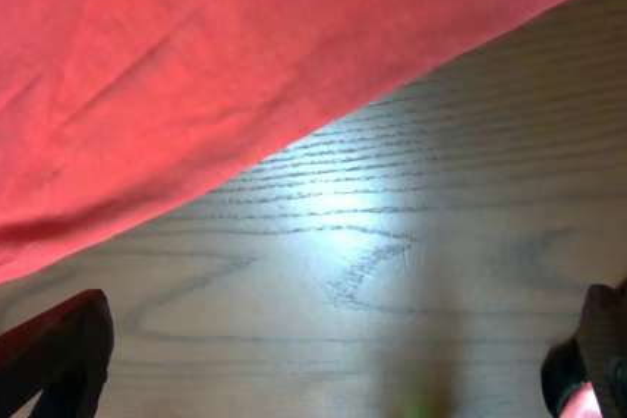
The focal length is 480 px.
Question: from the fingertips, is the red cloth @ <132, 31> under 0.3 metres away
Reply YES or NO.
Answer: YES

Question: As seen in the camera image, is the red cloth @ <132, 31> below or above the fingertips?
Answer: above

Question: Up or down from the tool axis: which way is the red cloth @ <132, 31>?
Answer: up

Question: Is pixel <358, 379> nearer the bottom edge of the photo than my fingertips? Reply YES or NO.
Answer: YES

